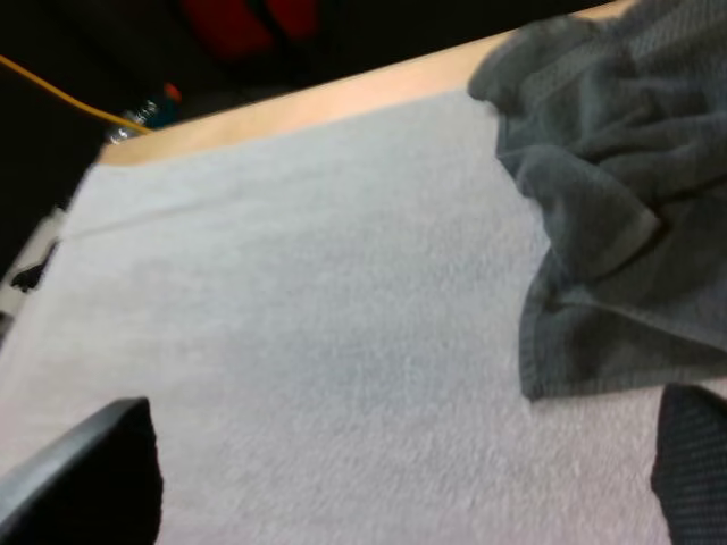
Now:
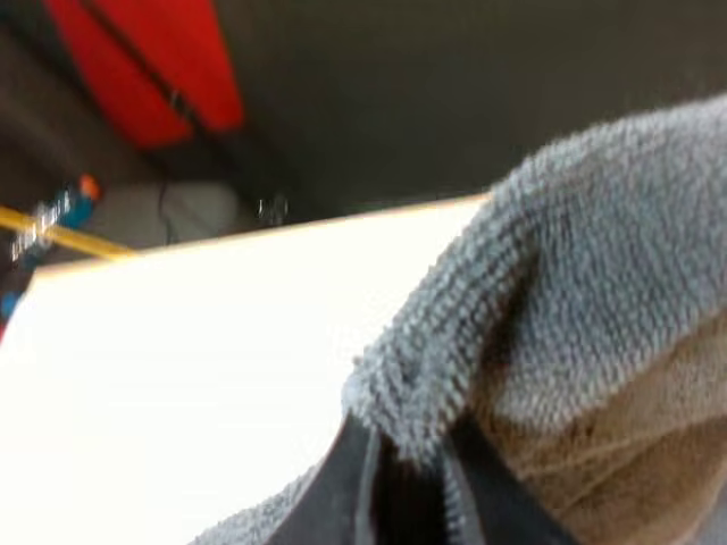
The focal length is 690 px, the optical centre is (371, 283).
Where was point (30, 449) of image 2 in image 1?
[76, 257]
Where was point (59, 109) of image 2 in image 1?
[147, 16]
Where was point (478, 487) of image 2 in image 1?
on the gripper
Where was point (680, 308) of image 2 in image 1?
out of view
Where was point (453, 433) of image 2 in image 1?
on the gripper
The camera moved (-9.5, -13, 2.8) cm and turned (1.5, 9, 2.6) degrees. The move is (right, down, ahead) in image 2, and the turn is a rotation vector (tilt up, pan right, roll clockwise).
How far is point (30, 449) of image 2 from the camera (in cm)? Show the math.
Same point in image 1: (76, 257)
Lens distortion: small
With the camera's turn undone = (76, 257) rotated by (-1.5, -9, -2.6) degrees = (-63, 291)
Shift in y = 291 - 449 = -158 px
Pixels from centre = 291 - 283 = 8 px
Depth = (focal length · move down - pixels from centre · move ahead) / shift = (690 · (-13) - 8 · 2.8) / (-158) = (-8970 - 22.4) / (-158) = -8992.4 / (-158) = 56.9 cm
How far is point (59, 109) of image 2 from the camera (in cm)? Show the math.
Same point in image 1: (147, 16)
Lens distortion: small
With the camera's turn undone = (147, 16) rotated by (-1.5, -9, -2.6) degrees = (10, 33)
Shift in y = 33 - 109 = -76 px
Pixels from centre = 33 - 283 = -250 px
Depth = (focal length · move down - pixels from centre · move ahead) / shift = (690 · (-13) - (-250) · 2.8) / (-76) = (-8970 - (-700)) / (-76) = -8270 / (-76) = 108.8 cm
